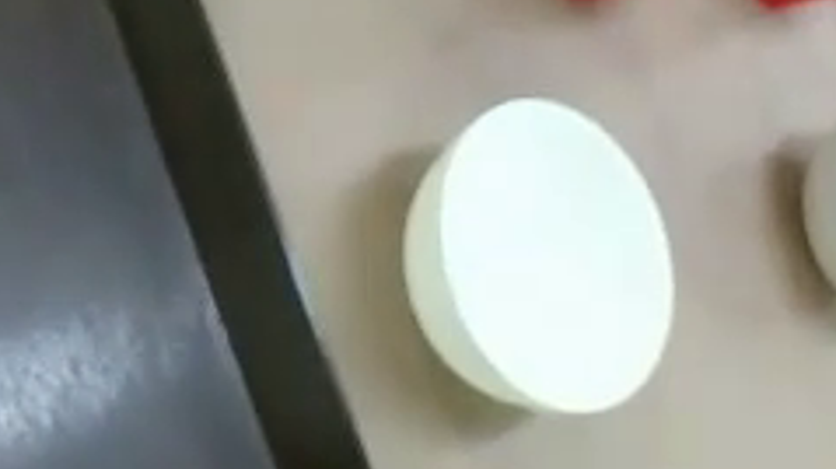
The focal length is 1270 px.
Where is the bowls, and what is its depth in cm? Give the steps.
Pixel: (540, 253)
Edge pixels: (538, 99), (538, 411)
Apparent span = 411 − 99 = 312 px
Real span ≈ 11.4 cm
Distance from the camera = focal length × real span / apparent span = 1270 × 11.4 / 312 = 46.4 cm
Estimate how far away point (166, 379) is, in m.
0.393
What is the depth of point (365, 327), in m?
0.434
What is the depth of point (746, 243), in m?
0.561
